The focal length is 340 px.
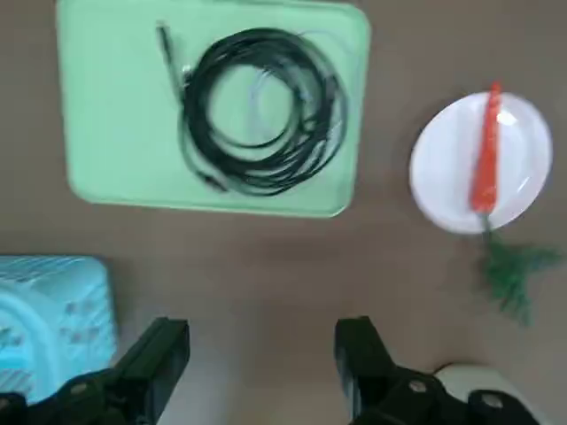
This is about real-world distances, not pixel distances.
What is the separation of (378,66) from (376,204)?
0.586ft

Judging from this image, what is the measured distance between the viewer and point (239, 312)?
511mm

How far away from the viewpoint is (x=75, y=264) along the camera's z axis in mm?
447

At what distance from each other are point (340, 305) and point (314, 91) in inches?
12.00

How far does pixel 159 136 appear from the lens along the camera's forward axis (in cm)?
45.2

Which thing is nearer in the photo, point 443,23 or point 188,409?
point 443,23

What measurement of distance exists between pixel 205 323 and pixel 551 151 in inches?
21.35

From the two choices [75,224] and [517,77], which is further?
[75,224]

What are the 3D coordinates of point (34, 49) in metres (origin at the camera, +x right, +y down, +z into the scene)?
(-0.315, -0.210, 0.426)

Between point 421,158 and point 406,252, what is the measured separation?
0.136 m

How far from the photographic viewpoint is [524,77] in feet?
1.438

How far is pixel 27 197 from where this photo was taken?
1.539 feet

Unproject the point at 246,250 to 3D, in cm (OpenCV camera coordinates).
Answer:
(-5.6, 4.8, 48.8)

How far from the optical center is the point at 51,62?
43.0cm

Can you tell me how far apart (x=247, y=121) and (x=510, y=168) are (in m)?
0.361

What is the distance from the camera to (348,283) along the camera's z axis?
0.502m

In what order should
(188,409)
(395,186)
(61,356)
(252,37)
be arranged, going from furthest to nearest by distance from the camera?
(188,409), (395,186), (252,37), (61,356)

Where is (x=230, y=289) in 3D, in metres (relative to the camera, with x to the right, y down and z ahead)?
(-0.081, 0.107, 0.502)

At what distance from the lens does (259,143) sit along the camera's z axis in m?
0.453

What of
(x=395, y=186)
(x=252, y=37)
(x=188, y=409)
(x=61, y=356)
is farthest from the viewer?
(x=188, y=409)

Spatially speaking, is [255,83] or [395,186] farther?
[395,186]

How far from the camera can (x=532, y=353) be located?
20.94 inches

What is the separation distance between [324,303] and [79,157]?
39.8 centimetres
